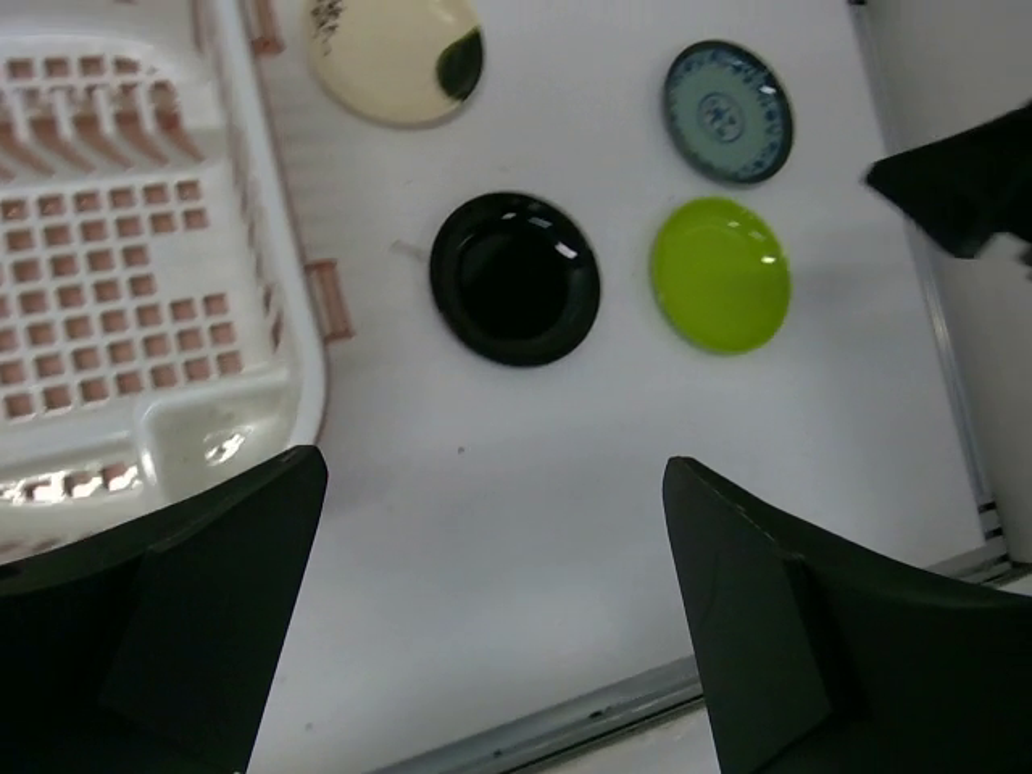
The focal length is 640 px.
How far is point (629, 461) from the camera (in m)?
0.55
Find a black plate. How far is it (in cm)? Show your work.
Location: (513, 270)
Edges: (435, 240), (594, 319)
Size in pixels = sqrt((594 - 435)^2 + (319 - 240)^2) = 178 px
Real size ≈ 14.8 cm
Distance = focal length * real size / size in pixels = 640 * 14.8 / 178 = 53.2 cm
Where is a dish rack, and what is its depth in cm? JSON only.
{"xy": [163, 366], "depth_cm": 44.1}
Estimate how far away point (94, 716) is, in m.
0.07
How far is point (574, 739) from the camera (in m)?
0.51
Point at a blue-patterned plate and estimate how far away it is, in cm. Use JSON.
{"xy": [726, 104], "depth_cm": 63.6}
